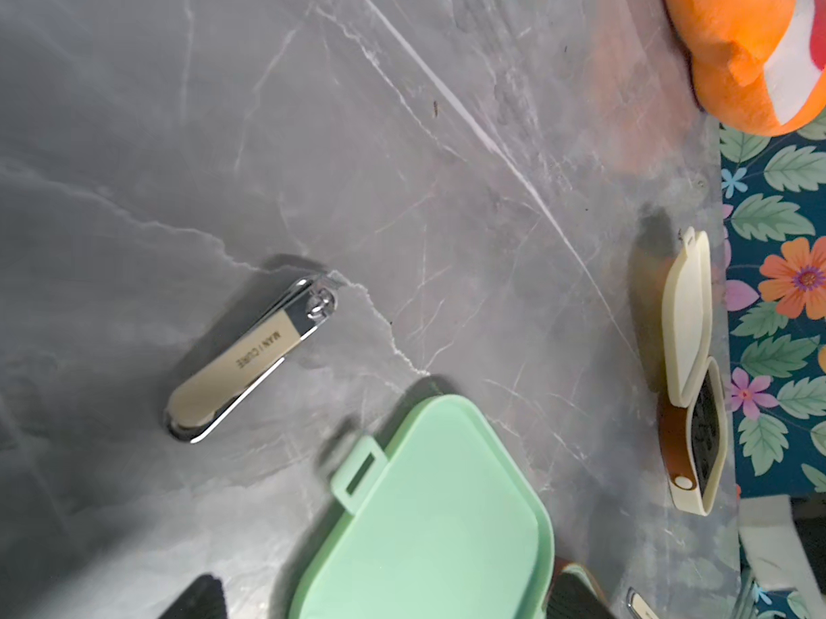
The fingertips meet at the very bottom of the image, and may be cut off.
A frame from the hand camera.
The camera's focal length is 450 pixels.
Question: lateral delta fingertips to the cream case at (688, 312)
Answer: The TCP must translate sideways to align with the cream case at (688, 312), by 216 mm right.

Question: Moving forward 500 mm along where it's aimed, does the hand stay short of the cream case at (688, 312)? True or false?
Answer: false

